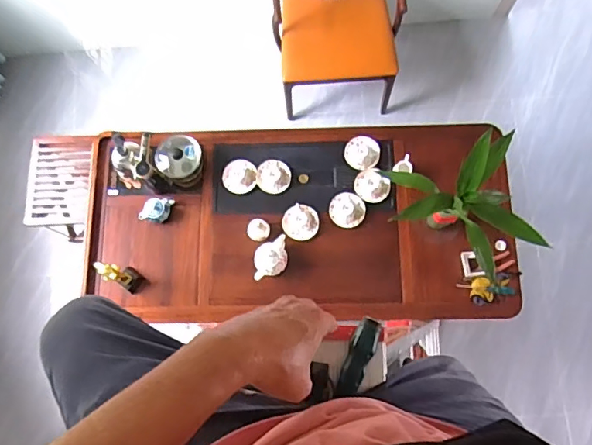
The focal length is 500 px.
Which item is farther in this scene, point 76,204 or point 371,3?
point 76,204

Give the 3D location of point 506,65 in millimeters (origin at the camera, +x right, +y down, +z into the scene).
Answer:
(1067, -794, 2537)

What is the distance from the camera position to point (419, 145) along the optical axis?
1.852 meters

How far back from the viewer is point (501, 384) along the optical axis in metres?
2.352

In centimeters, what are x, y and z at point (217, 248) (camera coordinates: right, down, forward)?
(-29.2, 9.6, 185.1)

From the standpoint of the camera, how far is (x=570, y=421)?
2245mm

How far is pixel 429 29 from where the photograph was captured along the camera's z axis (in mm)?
2572

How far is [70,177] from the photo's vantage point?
248.4 centimetres

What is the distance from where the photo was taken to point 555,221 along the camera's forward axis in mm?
2420

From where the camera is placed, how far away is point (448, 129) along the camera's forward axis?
5.930 feet

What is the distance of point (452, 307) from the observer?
1.768m

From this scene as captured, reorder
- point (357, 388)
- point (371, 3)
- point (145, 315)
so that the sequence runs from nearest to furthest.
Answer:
point (357, 388) < point (145, 315) < point (371, 3)

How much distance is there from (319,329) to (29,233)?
99.58 inches

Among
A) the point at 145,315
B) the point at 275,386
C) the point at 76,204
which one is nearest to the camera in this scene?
the point at 275,386

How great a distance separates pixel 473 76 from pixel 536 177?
1.989 ft

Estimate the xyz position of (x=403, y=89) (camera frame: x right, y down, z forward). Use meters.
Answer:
(0.565, -0.698, 2.629)

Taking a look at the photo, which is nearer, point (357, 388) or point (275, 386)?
point (275, 386)

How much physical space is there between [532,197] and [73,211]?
226.2 centimetres

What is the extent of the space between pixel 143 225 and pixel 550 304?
1.844m

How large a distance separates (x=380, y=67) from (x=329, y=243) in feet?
3.128

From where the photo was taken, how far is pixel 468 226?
149.2cm

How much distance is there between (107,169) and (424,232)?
3.967 ft

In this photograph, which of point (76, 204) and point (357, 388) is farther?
point (76, 204)
